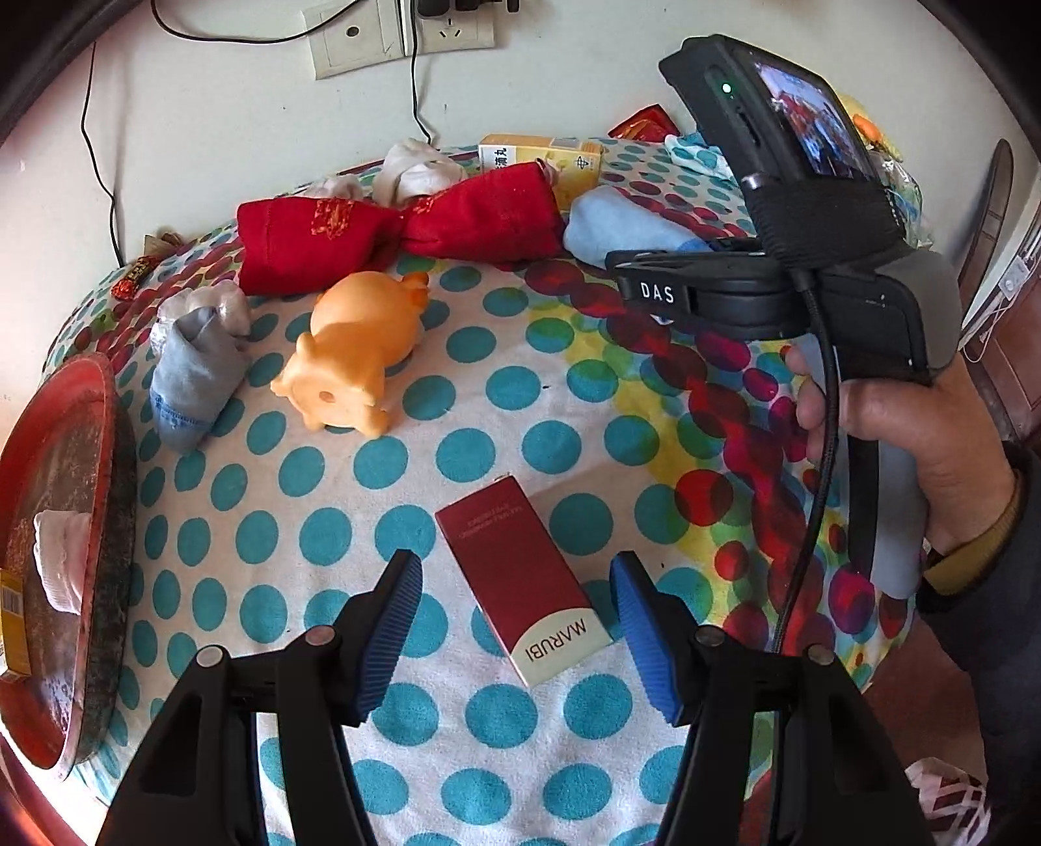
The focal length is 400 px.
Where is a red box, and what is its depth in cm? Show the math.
Location: (524, 586)
Opposite edges: (478, 604), (562, 555)
Apparent span = √((562 - 478)² + (604 - 555)²) = 97 px
Physical span ≈ 2.8 cm
Depth = focal length · physical span / apparent span = 400 · 2.8 / 97 = 11.5 cm
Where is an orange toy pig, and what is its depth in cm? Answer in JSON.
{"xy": [354, 347], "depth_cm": 13.9}
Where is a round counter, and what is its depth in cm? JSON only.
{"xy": [494, 455], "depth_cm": 16.1}
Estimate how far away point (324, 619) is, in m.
0.130
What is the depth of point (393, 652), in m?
0.086
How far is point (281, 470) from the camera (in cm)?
15.9
